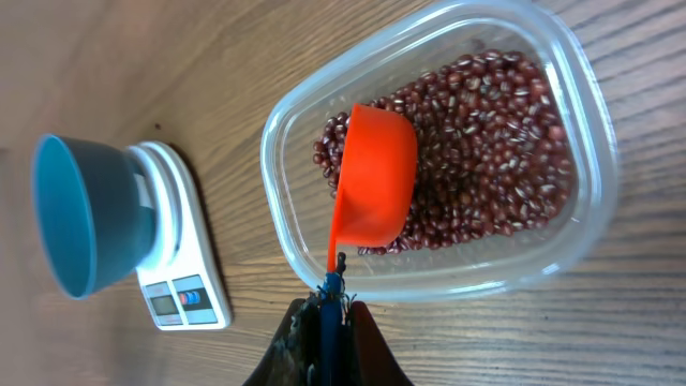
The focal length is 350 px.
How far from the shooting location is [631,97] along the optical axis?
0.522 ft

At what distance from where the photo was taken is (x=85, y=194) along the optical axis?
11.65 inches

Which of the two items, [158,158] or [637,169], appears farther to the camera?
[158,158]

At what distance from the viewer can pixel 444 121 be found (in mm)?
183

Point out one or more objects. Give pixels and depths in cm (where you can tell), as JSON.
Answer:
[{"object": "clear tub", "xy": [600, 140]}, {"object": "orange scoop", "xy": [375, 187], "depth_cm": 14.6}, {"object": "bowl", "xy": [80, 216]}, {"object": "beans", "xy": [482, 161], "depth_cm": 17.6}]

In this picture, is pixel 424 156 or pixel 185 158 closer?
pixel 424 156

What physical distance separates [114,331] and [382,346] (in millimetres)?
670

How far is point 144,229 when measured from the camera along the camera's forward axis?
34.4 centimetres

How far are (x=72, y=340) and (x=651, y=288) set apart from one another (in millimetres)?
939

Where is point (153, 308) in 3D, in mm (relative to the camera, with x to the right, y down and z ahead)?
(-234, 147, 434)

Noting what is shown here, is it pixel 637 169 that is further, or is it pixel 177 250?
pixel 177 250

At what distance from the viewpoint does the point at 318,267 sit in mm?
197

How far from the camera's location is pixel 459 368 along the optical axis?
0.223 m

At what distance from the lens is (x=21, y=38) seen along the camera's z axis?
0.496 m

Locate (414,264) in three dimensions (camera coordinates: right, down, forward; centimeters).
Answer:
(4.3, 4.2, 20.1)

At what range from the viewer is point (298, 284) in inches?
11.91

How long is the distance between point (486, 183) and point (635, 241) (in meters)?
0.073

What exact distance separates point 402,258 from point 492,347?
0.255ft
